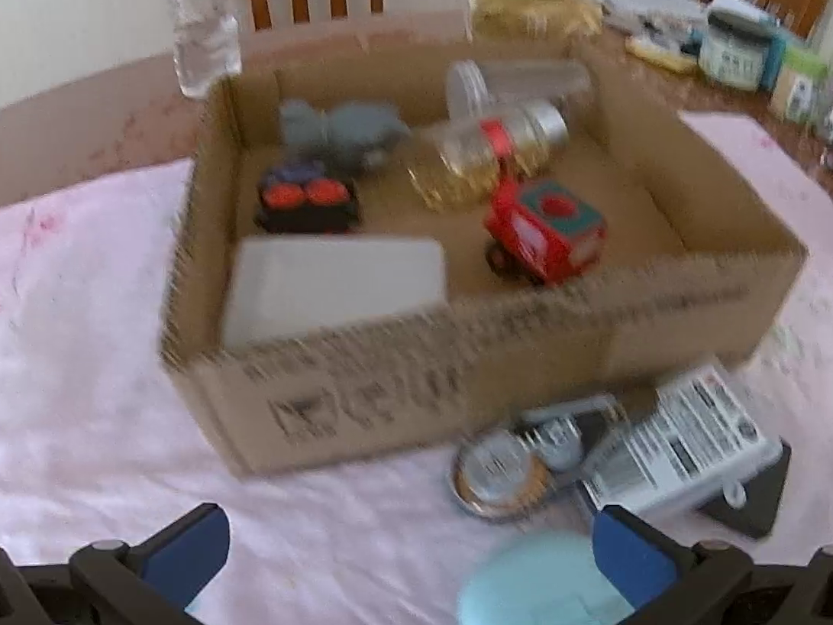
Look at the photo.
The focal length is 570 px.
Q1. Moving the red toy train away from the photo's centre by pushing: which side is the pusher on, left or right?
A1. left

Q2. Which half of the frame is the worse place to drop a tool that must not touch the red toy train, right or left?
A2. right

